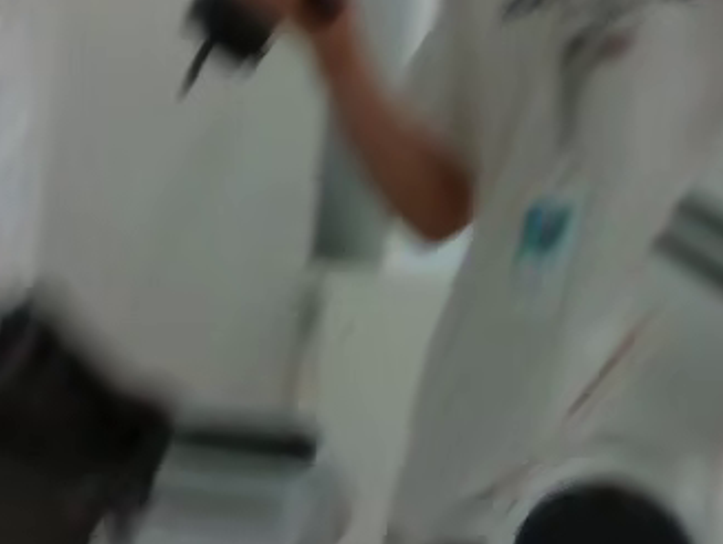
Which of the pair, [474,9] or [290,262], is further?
[290,262]

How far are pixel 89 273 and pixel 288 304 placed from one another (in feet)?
0.934

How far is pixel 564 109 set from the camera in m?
1.096

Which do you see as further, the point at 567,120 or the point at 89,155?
the point at 89,155

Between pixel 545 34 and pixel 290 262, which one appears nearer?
pixel 545 34

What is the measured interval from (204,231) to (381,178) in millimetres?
780

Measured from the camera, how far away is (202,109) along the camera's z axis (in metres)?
1.892

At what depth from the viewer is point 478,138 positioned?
3.794 ft

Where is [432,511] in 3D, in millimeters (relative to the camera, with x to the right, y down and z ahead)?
(60, 204, 1144)

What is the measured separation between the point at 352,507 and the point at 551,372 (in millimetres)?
902

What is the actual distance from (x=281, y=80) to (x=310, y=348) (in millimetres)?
388

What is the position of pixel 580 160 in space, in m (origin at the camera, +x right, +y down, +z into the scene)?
(0.175, -0.090, 1.072)

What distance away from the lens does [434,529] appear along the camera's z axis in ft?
3.742

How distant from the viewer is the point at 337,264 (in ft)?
6.417

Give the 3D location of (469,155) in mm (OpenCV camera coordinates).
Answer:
(95, -102, 1172)

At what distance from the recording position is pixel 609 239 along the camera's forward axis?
103.7cm

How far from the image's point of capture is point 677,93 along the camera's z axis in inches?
40.09

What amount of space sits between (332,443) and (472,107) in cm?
86.5

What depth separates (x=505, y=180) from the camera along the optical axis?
1122 millimetres

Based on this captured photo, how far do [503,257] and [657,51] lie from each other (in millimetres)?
207

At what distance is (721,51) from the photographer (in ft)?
3.282
